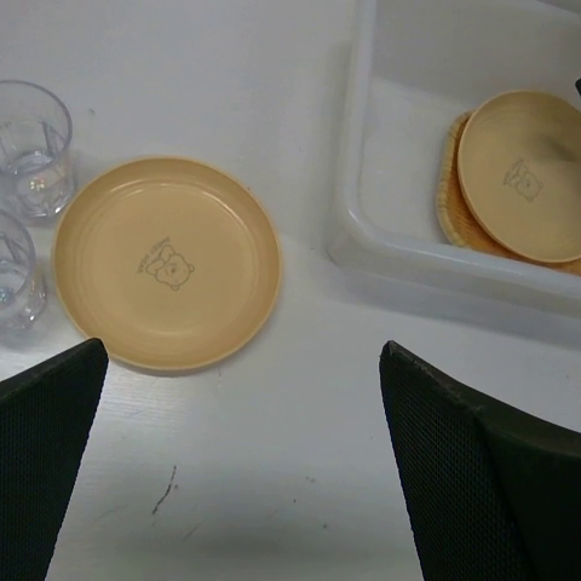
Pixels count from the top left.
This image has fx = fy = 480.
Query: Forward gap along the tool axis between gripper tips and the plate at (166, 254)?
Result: 22.0 cm
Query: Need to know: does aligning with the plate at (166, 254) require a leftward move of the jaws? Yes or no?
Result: yes
